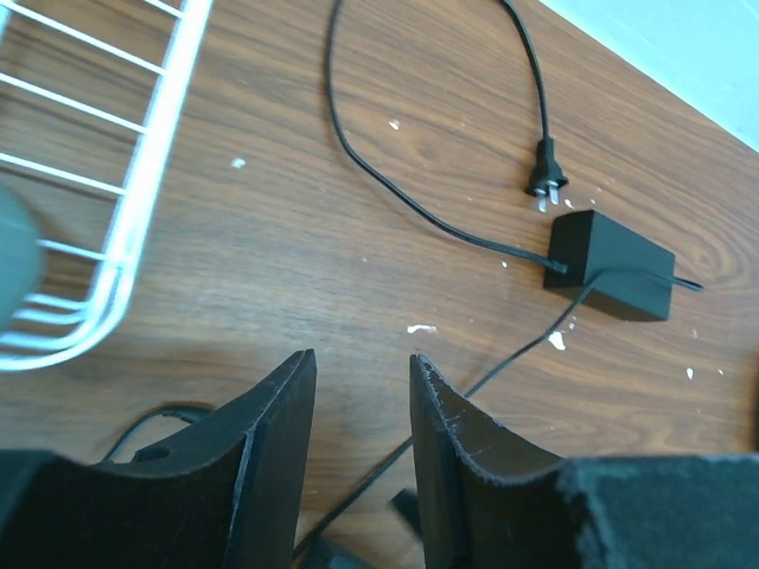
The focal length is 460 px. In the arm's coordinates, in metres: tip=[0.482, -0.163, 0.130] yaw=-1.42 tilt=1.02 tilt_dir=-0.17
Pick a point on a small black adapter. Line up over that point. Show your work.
Small black adapter: at (591, 243)
Spot straight below the gripper: (271, 352)
Offset right in the picture ≈ 0.211 m
Offset up in the picture ≈ 0.074 m
Picture right, in the arm's axes = (cos(yaw), sin(yaw)) = (cos(-1.42), sin(-1.42)) = (0.150, -0.989)
Picture up, in the arm's axes = (-sin(yaw), cos(yaw)) = (0.989, 0.150)
Move = offset right × picture right + offset up × picture up = 0.211 × (0.150, -0.989) + 0.074 × (0.989, 0.150) = (0.105, -0.198) m
New position = tip + move = (0.482, -0.163) + (0.105, -0.198) = (0.587, -0.361) m
Distance to move = √(0.105² + (-0.198)²) = 0.224 m
Lined up to begin with (within 0.02 m)? 0.224 ≥ 0.02, so no
